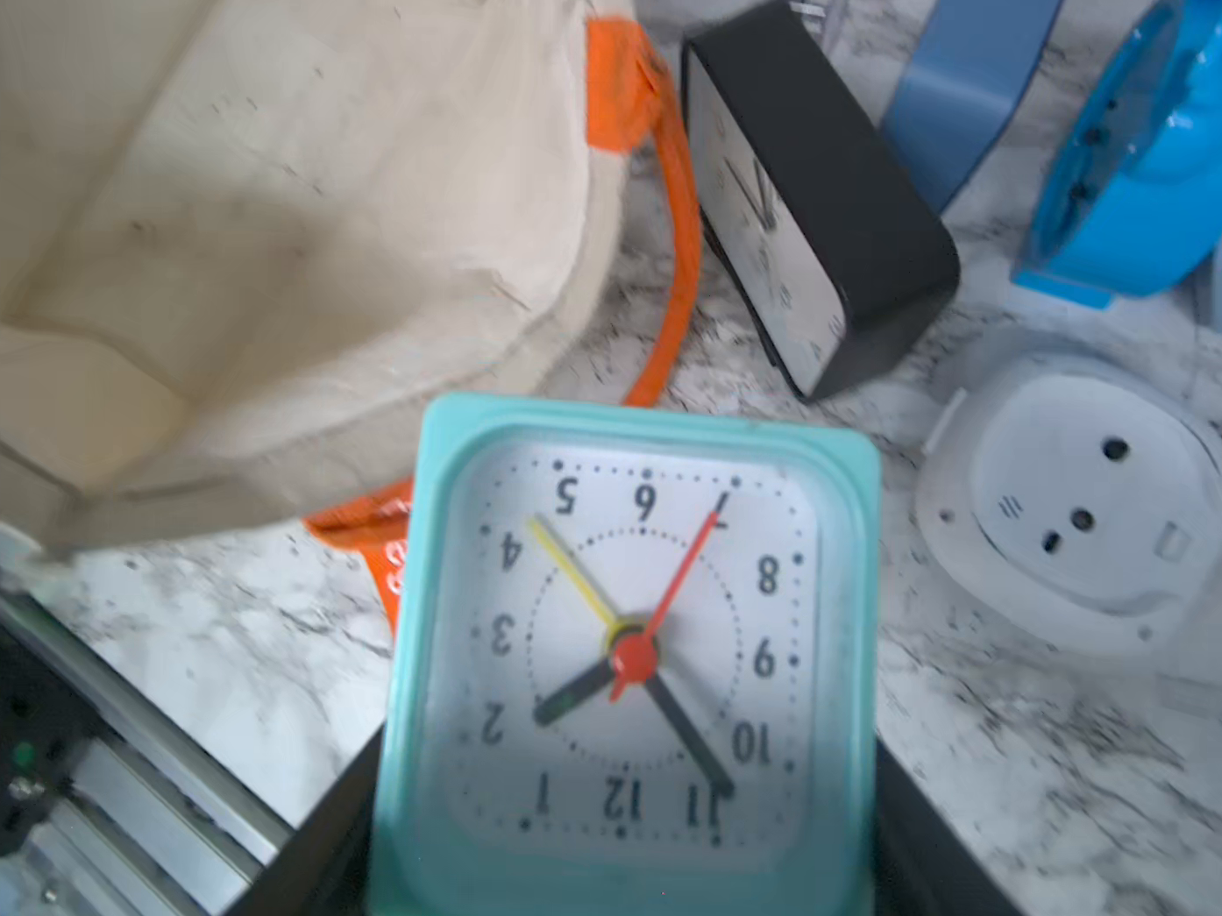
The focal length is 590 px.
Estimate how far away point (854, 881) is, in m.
0.070
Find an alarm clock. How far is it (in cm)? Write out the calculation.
Pixel: (625, 779)
Edges: (394, 663), (874, 692)
Size in the image = sqrt((874 - 394)^2 + (692 - 663)^2) = 481 px
True size ≈ 6.2 cm
Distance = focal length * true size / size in the image = 590 * 6.2 / 481 = 7.6 cm
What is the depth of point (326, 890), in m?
0.062
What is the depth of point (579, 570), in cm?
8.1
